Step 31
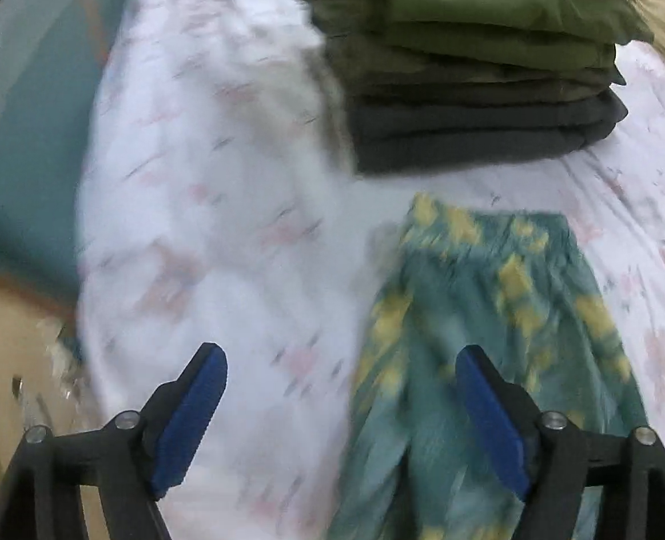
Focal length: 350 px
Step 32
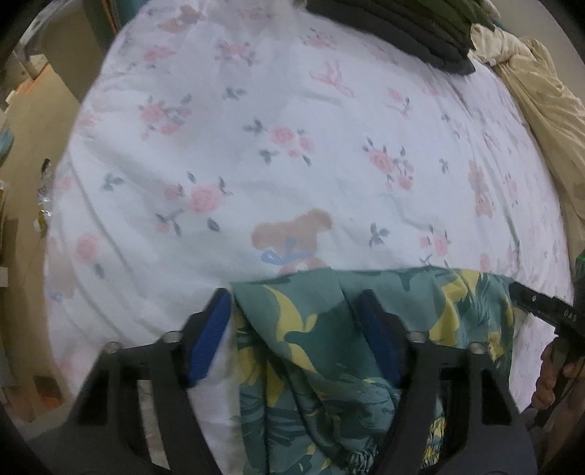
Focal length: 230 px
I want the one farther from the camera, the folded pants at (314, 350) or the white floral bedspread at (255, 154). the white floral bedspread
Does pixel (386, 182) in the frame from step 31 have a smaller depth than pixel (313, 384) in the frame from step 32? nope
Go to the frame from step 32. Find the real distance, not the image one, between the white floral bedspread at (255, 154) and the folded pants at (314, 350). around 12.9 cm
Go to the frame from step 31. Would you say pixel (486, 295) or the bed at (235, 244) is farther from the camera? the bed at (235, 244)
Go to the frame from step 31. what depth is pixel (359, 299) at around 25.1 cm
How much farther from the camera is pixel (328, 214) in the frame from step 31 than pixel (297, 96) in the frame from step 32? 9.9 cm
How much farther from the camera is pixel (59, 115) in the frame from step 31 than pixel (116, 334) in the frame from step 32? 14.0 cm
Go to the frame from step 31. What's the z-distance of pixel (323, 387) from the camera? around 23.0 cm
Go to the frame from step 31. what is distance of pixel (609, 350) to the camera around 18.2 cm
